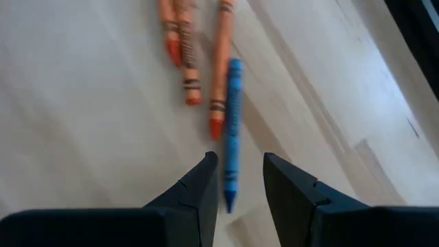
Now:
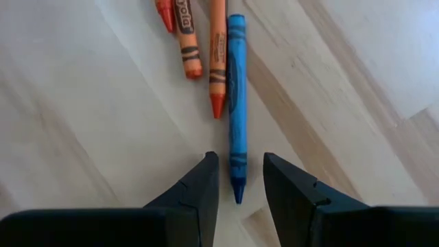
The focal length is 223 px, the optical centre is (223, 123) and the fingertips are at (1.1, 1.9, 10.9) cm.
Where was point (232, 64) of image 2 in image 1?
[231, 97]
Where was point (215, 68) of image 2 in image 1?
[218, 99]
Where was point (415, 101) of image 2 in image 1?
[358, 133]
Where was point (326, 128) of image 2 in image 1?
[295, 152]
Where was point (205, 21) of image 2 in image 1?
[206, 61]
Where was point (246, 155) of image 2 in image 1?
[237, 172]
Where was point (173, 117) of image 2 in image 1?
[172, 136]
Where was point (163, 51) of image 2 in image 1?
[167, 80]
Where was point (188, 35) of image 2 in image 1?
[191, 70]
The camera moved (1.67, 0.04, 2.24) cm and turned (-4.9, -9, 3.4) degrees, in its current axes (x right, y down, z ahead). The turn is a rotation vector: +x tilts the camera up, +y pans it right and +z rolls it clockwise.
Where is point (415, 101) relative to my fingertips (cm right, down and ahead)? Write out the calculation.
Match in image 1: (358, 133)
Lens distortion: small
With the camera's turn undone = (358, 133) rotated by (4.9, 9, -3.4) degrees = (411, 104)
Shift in x = 411 - 415 = -4 px, too small to triangulate
Estimated depth ≈ 11.5 cm
Right of the camera = (x - centre x) * depth / focal length = (415 - 223) * 11.5 / 223 = 9.9 cm
Down from the camera = (y - centre y) * depth / focal length = (101 - 123) * 11.5 / 223 = -1.1 cm
From the fingertips = (right, down, depth) - fingertips = (9.9, -1.1, 11.5) - (1.1, 1.9, 10.9) = (8.8, -3.0, 0.6) cm
Between the fingers? no
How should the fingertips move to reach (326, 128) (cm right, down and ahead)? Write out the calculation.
Match in image 1: (295, 152)
Lens distortion: small
With the camera's turn undone = (295, 152) rotated by (4.9, 9, -3.4) degrees = (337, 128)
Shift in x = 337 - 326 = 11 px
Pixels from centre = 337 - 223 = 114 px
Depth = (focal length * move right - pixels from centre * move ahead) / shift = (223 * 1.67 - 114 * 2.24) / 11 = (372.41 - 255.36) / 11 = 117.05 / 11 = 10.6 cm
Right of the camera = (x - centre x) * depth / focal length = (326 - 223) * 10.6 / 223 = 4.9 cm
Down from the camera = (y - centre y) * depth / focal length = (128 - 123) * 10.6 / 223 = 0.2 cm
From the fingertips = (right, down, depth) - fingertips = (4.9, 0.2, 10.6) - (1.1, 1.9, 10.9) = (3.8, -1.7, -0.3) cm
Between the fingers? maybe
